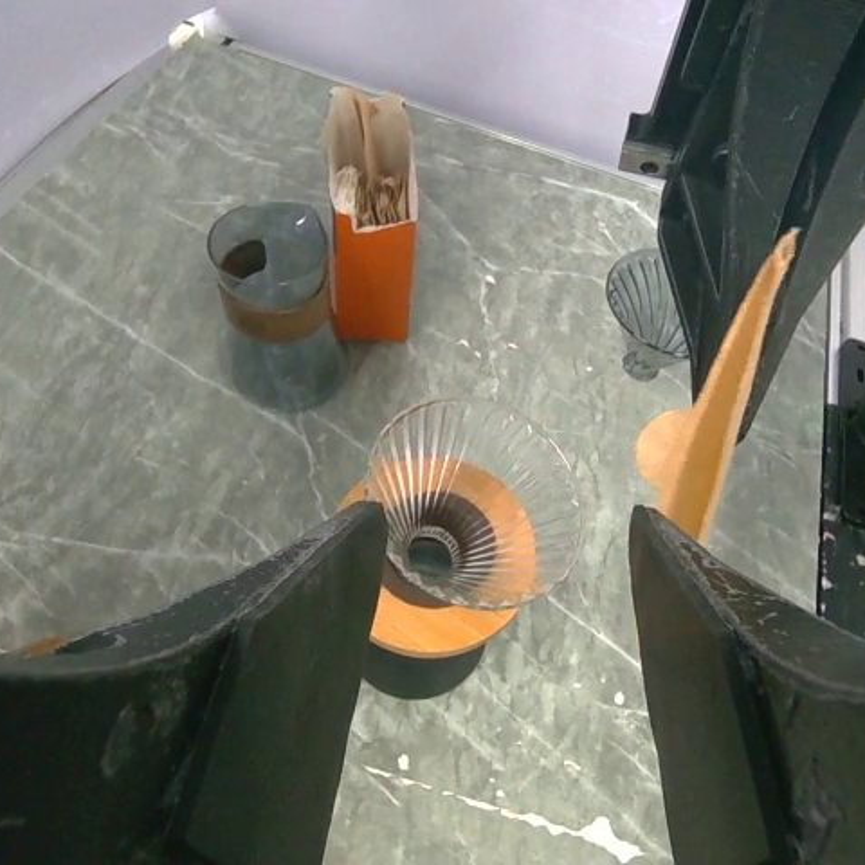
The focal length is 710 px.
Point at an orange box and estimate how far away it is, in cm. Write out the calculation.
Position in the image: (364, 130)
Endpoints: (368, 100), (378, 340)
Span in the image = √((378 − 368)² + (340 − 100)²) = 240 px
Physical span ≈ 17.4 cm
Distance = focal length × physical span ÷ span in the image = 710 × 17.4 ÷ 240 = 51.5 cm
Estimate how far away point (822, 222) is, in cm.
17.7
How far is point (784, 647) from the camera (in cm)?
8.0
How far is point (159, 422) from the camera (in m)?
0.499
